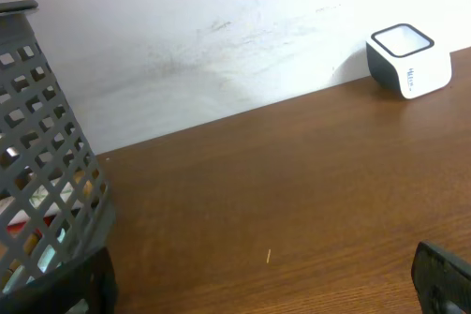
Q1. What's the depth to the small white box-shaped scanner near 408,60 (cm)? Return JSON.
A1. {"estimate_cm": 46.5}

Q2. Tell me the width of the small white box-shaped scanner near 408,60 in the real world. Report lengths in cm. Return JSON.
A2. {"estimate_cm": 11.9}

